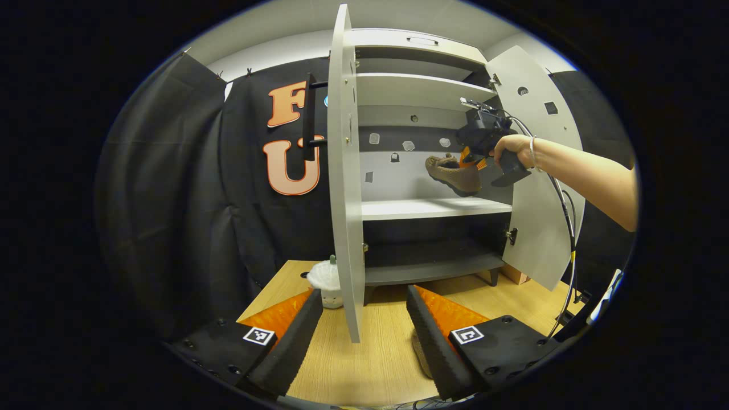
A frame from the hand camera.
* **the surface at (363, 74) camera distance (centimetres):** 44.1
* **the surface at (265, 324) camera distance (centimetres):** 8.1
* **the surface at (456, 152) / the surface at (500, 230) distance (centimetres):** 43.7
* **distance camera to the surface at (427, 324) (centimetres):** 8.8
* **line length the surface at (265, 324) to the surface at (363, 74) (centimetres):** 68.0
